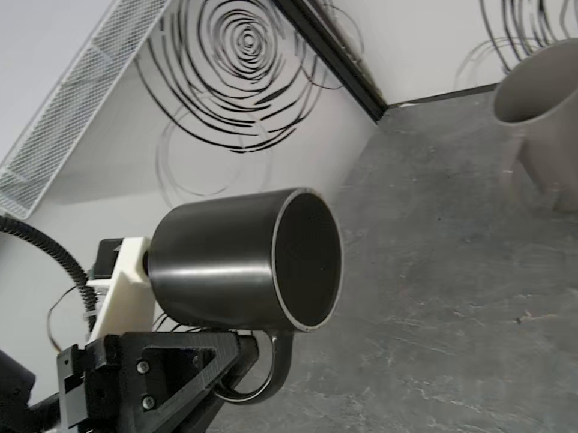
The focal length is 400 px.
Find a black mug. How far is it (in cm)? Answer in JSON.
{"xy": [245, 257], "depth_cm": 21.3}
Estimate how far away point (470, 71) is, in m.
0.593
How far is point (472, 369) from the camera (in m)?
0.366
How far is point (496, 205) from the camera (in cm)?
44.0
